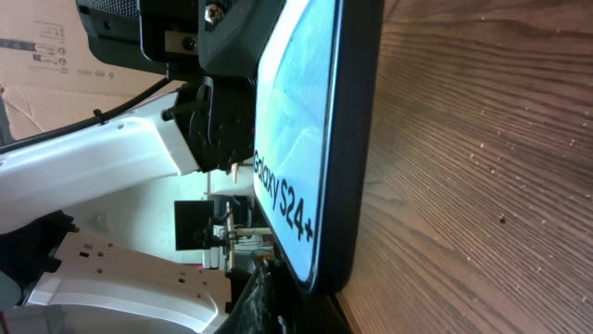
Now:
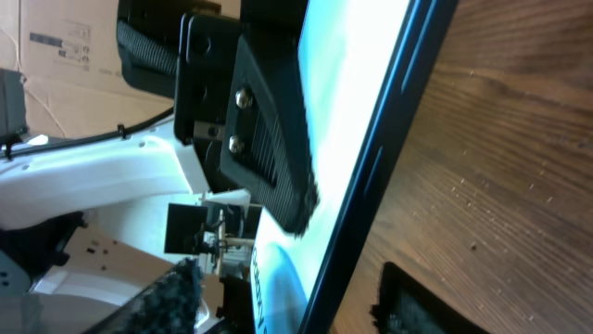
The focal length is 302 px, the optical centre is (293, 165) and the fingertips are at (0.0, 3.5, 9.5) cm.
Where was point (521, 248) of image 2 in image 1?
[563, 217]
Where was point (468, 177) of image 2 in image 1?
[489, 141]
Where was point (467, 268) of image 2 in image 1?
[497, 244]
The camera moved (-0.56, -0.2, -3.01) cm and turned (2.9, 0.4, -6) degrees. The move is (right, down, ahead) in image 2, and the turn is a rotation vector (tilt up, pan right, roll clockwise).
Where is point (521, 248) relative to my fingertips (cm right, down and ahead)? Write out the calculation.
In image 1: (563, 217)
Lens distortion: small
Corrected for the turn = (563, 217) rotated by (-2.9, -0.4, 6) degrees = (555, 261)
Disparity in x = 555 - 521 = 34 px
Pixels from centre = 555 - 293 = 262 px
Depth = (focal length · move right - pixels from centre · move ahead) / disparity = (302 · (-0.56) - 262 · (-3.01)) / 34 = (-169.12 - (-788.62)) / 34 = 619.5 / 34 = 18.2 cm
Right of the camera ≈ 13.9 cm
Down from the camera ≈ 5.1 cm
Offset = (right, down, depth) - fingertips = (13.9, 5.1, 18.2) - (0.0, 3.5, 9.5) = (13.9, 1.6, 8.7) cm
If I closed now, would that point be between the fingertips? no
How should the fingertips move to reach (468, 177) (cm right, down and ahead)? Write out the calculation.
In image 1: (489, 141)
Lens distortion: small
Corrected for the turn = (489, 141) rotated by (-2.9, -0.4, 6) degrees = (486, 177)
Disparity in x = 486 - 468 = 18 px
Pixels from centre = 486 - 293 = 193 px
Depth = (focal length · move right - pixels from centre · move ahead) / disparity = (302 · (-0.56) - 193 · (-3.01)) / 18 = (-169.12 - (-580.93)) / 18 = 411.81 / 18 = 22.9 cm
Right of the camera = (x - centre x) · depth / focal length = (468 - 293) · 22.9 / 302 = 13.3 cm
Down from the camera = (y - centre y) · depth / focal length = (177 - 165) · 22.9 / 302 = 0.9 cm
Offset = (right, down, depth) - fingertips = (13.3, 0.9, 22.9) - (0.0, 3.5, 9.5) = (13.3, -2.6, 13.4) cm
If I closed now, would that point be between the fingertips? no
